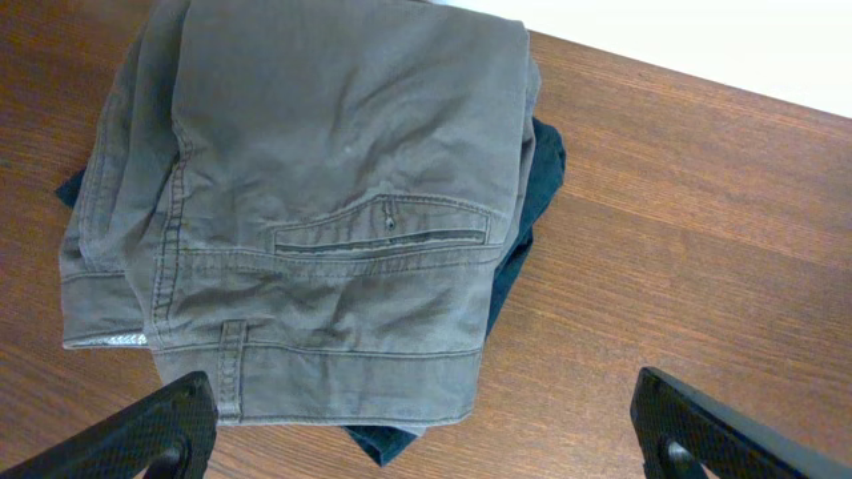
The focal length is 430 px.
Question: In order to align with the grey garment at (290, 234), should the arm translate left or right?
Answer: left

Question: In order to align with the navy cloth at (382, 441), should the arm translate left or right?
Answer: left

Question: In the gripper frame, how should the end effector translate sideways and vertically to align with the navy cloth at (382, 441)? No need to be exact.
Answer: left by 1 inch, down by 6 inches

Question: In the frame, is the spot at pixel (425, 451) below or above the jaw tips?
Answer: below

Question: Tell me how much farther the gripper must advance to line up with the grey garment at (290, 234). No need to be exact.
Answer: 6 inches

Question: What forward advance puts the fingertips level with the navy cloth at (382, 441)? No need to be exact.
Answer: 5 inches

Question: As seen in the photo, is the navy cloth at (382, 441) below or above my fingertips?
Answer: below

